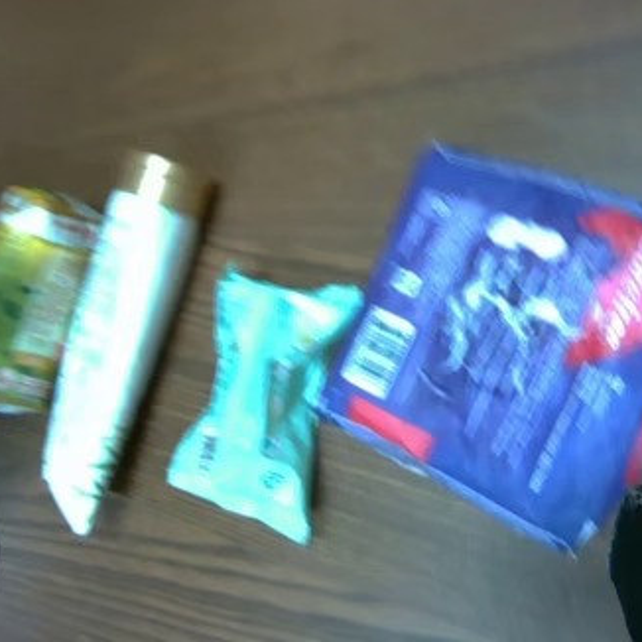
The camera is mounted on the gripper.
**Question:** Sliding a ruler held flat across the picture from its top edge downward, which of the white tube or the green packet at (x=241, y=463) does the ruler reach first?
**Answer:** the white tube

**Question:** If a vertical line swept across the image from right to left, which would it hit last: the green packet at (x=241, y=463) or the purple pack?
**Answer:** the green packet

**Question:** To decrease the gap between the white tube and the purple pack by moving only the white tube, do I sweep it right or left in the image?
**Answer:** right

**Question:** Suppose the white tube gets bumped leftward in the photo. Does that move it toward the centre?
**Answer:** no

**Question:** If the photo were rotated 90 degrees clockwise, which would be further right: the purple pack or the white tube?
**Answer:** the white tube

